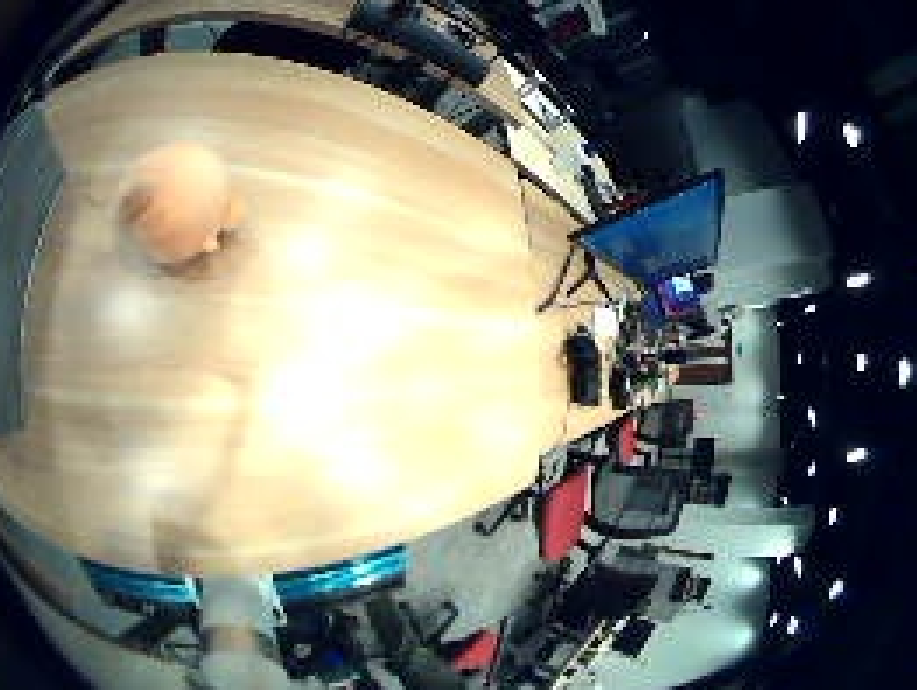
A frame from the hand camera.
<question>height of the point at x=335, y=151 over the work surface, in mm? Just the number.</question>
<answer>0</answer>
